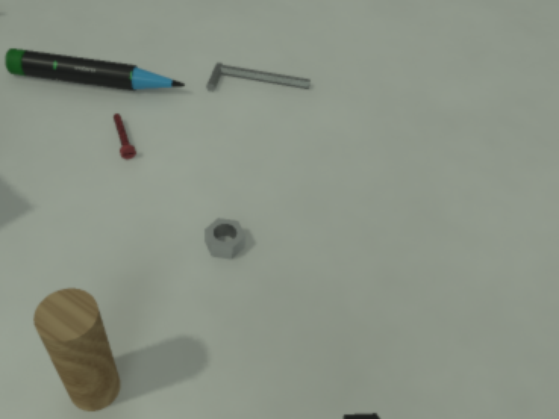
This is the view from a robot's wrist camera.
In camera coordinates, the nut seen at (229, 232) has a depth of 11.8 inches.
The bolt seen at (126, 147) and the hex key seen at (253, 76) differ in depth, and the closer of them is the bolt.
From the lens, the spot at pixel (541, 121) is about 15.8 inches away.
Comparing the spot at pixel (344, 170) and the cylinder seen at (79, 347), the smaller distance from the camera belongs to the cylinder seen at (79, 347).
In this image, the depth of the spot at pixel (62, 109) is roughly 14.3 inches.
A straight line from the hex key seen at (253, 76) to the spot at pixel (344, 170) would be 4.2 inches long.
